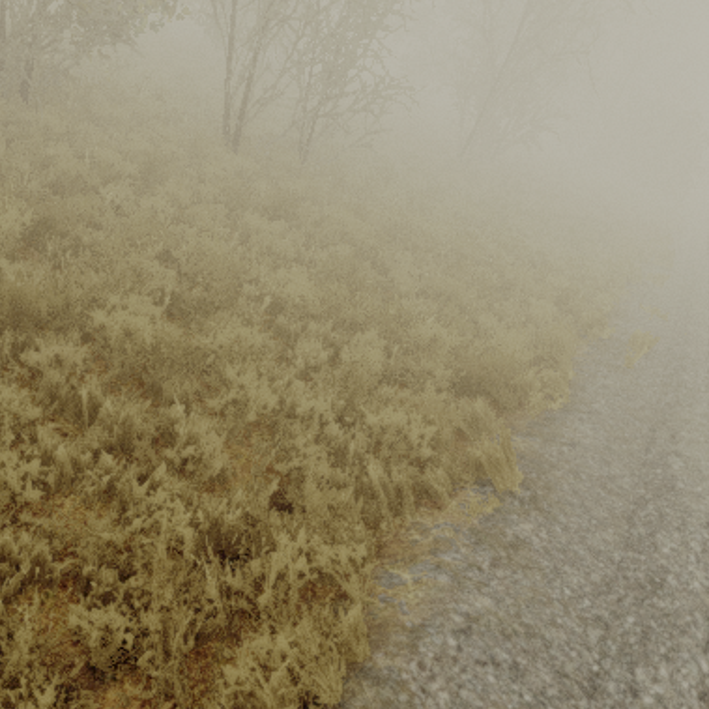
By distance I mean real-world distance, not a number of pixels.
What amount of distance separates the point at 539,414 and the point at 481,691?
12.7 feet

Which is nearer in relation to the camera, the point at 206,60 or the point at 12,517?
the point at 12,517

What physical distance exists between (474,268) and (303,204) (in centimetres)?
319

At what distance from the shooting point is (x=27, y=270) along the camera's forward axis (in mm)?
5485

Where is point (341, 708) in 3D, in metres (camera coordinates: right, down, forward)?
(-0.07, 1.69, 2.94)

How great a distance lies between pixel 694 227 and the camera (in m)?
32.1

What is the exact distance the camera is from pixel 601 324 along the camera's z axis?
9.89 m

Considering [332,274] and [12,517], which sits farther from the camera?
[332,274]

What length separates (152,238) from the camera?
670 cm

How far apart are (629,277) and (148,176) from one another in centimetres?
1098

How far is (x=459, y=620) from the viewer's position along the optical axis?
3572 millimetres

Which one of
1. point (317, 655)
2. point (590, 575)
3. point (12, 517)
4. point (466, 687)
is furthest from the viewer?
point (590, 575)

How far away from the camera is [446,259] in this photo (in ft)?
36.5

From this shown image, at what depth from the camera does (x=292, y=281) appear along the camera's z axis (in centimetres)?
691

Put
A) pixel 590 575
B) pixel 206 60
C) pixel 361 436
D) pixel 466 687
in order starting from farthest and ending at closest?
1. pixel 206 60
2. pixel 361 436
3. pixel 590 575
4. pixel 466 687

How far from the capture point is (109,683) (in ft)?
9.96

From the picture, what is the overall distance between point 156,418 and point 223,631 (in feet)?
5.78

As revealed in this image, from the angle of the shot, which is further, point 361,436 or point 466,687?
point 361,436

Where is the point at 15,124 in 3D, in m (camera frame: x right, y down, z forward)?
(-5.56, -3.78, 9.28)

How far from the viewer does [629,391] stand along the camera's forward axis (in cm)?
781

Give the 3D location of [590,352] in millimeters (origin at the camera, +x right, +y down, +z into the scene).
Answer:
(3394, -49, 9008)

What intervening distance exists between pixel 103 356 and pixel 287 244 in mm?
3907
